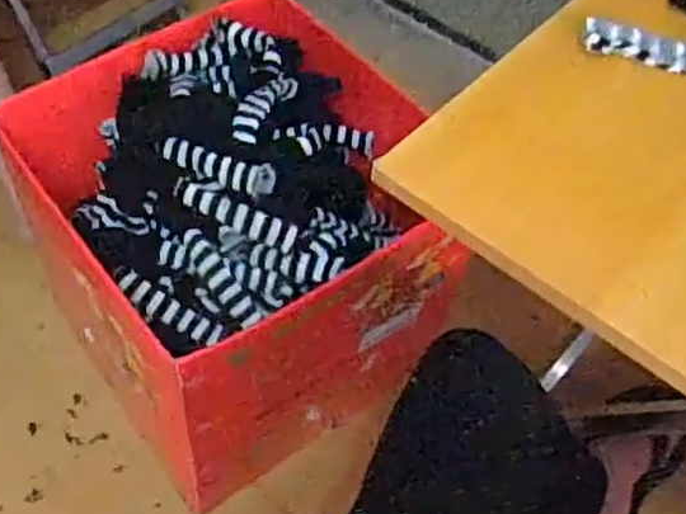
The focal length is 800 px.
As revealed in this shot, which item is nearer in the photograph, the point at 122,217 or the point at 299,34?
the point at 122,217

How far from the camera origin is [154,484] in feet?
2.996

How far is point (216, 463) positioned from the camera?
82.0cm

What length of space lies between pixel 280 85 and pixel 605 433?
49.7cm

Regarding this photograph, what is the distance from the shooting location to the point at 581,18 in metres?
0.666

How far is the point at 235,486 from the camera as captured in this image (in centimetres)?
89.7

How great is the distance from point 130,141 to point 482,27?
2.484 feet

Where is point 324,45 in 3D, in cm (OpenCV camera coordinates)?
(-2.2, -23.4, 87.7)

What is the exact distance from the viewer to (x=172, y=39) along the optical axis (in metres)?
0.867

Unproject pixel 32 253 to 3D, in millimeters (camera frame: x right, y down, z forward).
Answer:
(-468, -6, 1154)

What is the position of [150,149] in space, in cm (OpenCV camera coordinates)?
(-18.5, -10.4, 74.5)

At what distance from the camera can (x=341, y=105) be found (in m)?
0.891

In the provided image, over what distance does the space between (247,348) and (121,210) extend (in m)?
0.184

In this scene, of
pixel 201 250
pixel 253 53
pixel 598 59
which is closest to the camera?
pixel 598 59

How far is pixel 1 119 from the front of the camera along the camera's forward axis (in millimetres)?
785

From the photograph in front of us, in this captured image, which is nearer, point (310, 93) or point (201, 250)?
point (201, 250)

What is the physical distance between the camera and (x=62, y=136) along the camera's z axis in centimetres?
82.9

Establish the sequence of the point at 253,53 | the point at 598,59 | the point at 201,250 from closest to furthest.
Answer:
the point at 598,59 → the point at 201,250 → the point at 253,53

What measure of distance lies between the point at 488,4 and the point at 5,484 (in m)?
0.992

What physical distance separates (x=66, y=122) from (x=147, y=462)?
1.330 ft

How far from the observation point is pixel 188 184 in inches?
28.60

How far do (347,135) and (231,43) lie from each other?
16.3cm

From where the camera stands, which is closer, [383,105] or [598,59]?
[598,59]
